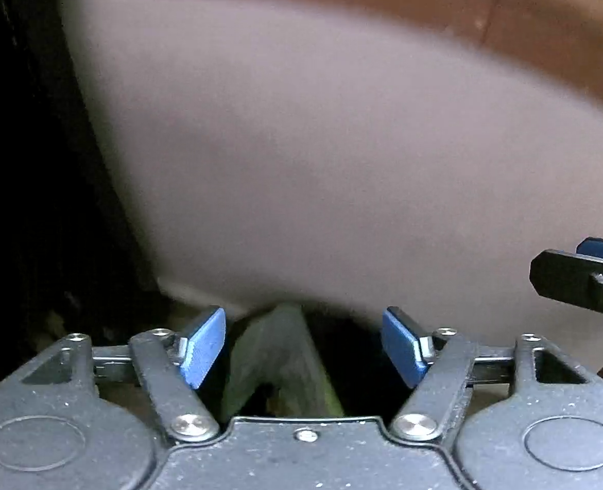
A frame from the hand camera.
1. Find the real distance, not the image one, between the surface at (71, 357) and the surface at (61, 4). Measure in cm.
Just about 28.3 centimeters.
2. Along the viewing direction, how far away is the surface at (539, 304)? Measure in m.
Roughly 0.364 meters from the viewpoint.
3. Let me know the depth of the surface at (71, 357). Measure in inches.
3.1 inches.
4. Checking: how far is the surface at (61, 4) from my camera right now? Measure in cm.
I'd say 21.2 centimeters.
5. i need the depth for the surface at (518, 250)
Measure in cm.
The surface at (518, 250) sits about 31.5 centimeters away.
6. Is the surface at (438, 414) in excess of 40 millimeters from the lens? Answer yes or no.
yes
